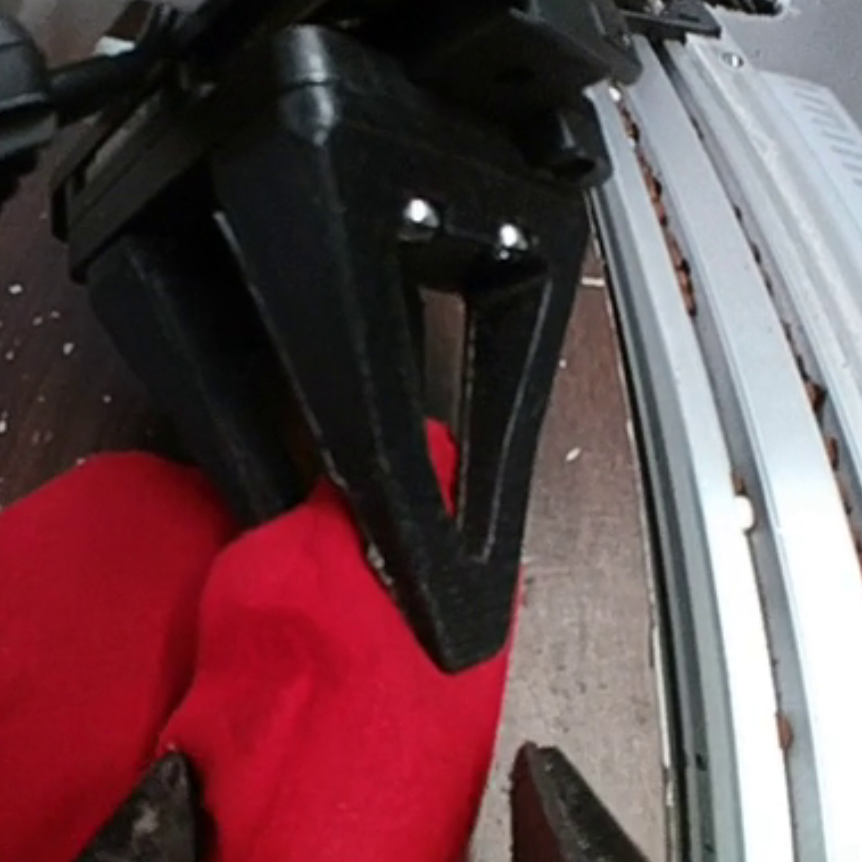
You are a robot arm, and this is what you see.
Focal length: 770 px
* **the metal rail left or right of hand:** Right.
* **the red sock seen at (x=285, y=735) fingertip range:** 0.6 inches.
* **TCP to the metal rail along tool axis:** 3.8 inches.
* **Image up/down needed from the gripper's centerline for the metal rail:** Up.
